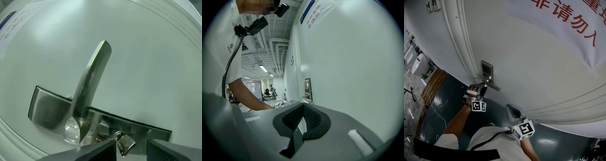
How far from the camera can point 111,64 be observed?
16.6 cm

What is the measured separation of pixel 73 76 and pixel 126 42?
0.139 m

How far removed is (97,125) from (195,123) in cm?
29.7

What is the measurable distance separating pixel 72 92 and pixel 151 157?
6.38 inches

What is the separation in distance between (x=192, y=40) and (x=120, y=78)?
37.5cm

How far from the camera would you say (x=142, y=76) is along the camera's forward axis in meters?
0.155

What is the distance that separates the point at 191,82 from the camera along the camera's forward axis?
0.139 m

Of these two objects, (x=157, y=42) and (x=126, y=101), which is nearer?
(x=126, y=101)

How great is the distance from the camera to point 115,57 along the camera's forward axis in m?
0.171

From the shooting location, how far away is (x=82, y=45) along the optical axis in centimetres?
18.4

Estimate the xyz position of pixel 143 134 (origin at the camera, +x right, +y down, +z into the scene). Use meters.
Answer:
(0.077, 0.105, 0.113)

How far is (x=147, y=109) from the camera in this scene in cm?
13.3

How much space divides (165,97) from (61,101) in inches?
8.58

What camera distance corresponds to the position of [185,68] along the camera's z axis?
153 mm

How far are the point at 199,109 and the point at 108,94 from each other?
0.299 m

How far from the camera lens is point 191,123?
103mm

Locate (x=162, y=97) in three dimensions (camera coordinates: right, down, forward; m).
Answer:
(0.135, 0.033, 0.137)

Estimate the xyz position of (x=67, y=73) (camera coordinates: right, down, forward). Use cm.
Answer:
(-6.6, -1.5, 16.6)

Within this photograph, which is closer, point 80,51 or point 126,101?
point 126,101

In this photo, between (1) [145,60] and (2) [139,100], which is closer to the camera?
(2) [139,100]

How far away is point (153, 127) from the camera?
0.388 ft
